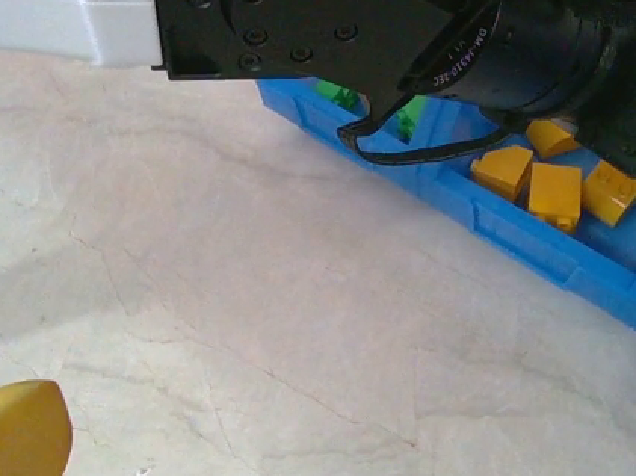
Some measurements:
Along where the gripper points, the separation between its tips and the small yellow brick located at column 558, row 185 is 28.2 centimeters.
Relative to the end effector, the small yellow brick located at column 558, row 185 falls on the right.
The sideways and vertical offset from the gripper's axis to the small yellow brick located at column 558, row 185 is 13.3 centimeters to the right and 9.7 centimeters down.
